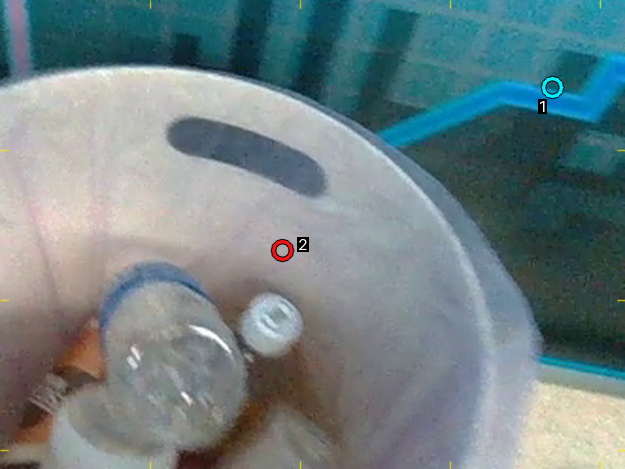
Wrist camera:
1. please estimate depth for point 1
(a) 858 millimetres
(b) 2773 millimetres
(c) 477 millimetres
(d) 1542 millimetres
(c) 477 millimetres
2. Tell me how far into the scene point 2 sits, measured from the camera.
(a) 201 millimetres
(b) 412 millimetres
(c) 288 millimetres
(b) 412 millimetres
